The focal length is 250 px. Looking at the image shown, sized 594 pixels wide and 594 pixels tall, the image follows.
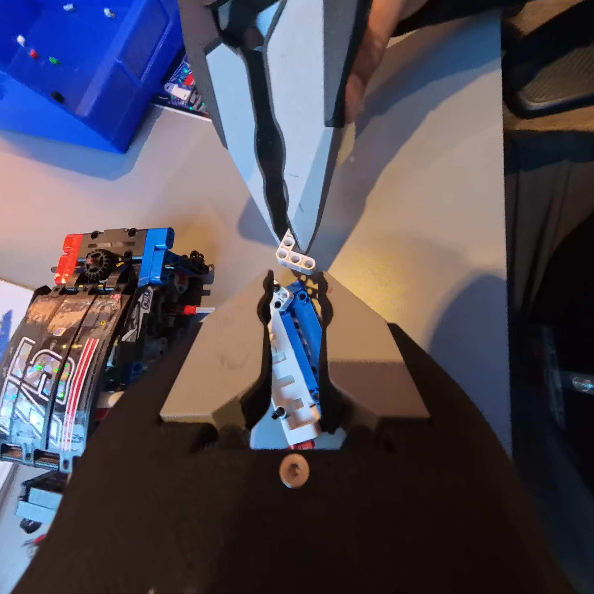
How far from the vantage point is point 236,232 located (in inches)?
8.24

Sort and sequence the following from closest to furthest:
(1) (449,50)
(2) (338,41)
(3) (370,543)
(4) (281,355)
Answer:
1. (3) (370,543)
2. (2) (338,41)
3. (4) (281,355)
4. (1) (449,50)

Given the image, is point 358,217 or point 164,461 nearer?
point 164,461

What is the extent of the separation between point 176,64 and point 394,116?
241 mm

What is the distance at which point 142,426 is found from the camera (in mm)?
61

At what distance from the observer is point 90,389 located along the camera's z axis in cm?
12.8

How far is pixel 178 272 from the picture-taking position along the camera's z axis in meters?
0.19

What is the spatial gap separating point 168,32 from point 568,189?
0.41 meters

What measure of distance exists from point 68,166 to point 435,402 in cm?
39.1

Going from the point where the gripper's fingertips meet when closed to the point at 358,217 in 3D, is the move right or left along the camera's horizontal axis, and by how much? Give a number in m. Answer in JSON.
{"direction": "right", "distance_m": 0.047}

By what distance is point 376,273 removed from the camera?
0.580ft

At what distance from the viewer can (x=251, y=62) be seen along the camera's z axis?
0.367 ft

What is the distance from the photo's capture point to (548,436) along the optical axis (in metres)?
0.20

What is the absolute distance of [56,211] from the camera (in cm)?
26.2

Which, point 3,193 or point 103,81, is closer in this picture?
point 103,81

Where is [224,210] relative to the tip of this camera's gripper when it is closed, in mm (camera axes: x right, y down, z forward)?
(-63, -60, 64)

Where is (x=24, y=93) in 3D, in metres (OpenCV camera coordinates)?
(-0.205, -0.153, 0.188)

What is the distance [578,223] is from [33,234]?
53.8 centimetres

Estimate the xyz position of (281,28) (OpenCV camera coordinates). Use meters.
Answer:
(-0.006, -0.104, 0.096)

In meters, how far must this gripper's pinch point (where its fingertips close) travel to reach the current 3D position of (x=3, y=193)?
0.38

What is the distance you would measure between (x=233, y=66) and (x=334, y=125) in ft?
0.19

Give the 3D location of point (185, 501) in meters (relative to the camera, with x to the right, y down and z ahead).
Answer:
(-0.020, 0.037, 0.046)

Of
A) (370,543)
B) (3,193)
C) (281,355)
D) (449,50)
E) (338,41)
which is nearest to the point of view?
(370,543)

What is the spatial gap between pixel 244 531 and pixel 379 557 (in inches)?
0.87

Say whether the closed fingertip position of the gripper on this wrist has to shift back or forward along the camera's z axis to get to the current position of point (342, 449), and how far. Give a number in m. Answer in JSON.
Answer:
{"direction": "back", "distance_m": 0.096}

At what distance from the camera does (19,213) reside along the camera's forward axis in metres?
0.28

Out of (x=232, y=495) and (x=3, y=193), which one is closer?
(x=232, y=495)
